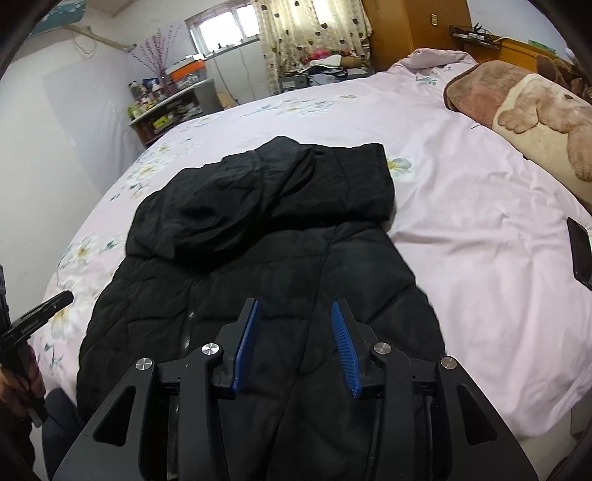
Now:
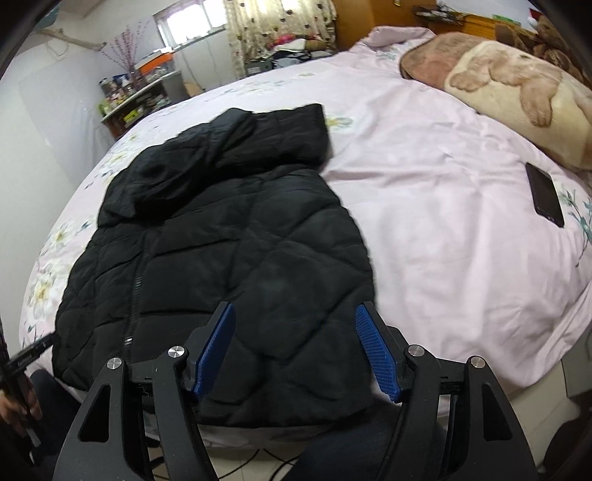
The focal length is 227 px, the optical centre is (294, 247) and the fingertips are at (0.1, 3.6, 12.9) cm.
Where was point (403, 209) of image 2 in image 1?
[470, 287]
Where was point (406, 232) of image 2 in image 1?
[472, 315]
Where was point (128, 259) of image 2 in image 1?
[170, 315]
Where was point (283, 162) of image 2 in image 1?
[349, 219]
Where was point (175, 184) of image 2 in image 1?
[226, 234]
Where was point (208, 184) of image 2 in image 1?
[262, 234]
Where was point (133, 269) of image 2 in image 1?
[177, 330]
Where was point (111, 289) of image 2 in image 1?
[151, 347]
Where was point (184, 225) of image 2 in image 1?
[238, 288]
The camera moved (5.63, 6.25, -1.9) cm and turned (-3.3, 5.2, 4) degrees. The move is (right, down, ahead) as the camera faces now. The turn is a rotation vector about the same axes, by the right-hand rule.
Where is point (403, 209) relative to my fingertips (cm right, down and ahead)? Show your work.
Same point in image 1: (470, 287)
Lens distortion: too large to triangulate
Estimated depth ≈ 23.7 cm
Right of the camera ≈ 12.5 cm
Down from the camera ≈ -4.4 cm
Offset = (right, down, depth) − fingertips = (12.5, -4.4, 23.7) − (0.1, 3.6, 12.9) = (12.4, -8.0, 10.8) cm
Is that point where the fingertips would close? no
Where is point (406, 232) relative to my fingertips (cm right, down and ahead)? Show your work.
Same point in image 1: (472, 315)
Lens distortion: too large to triangulate
Estimated depth ≈ 21.6 cm
Right of the camera ≈ 11.7 cm
Down from the camera ≈ -1.5 cm
Offset = (right, down, depth) − fingertips = (11.7, -1.5, 21.6) − (0.1, 3.6, 12.9) = (11.6, -5.1, 8.7) cm
Is that point where the fingertips would close? no
